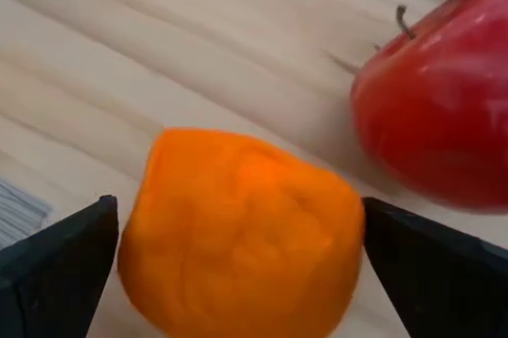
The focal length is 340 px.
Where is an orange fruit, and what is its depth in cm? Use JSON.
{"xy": [242, 237], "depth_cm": 8.3}
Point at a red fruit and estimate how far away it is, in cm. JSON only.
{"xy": [450, 91], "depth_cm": 9.9}
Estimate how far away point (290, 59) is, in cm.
17.6
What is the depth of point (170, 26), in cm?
17.9
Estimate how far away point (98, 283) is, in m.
0.09
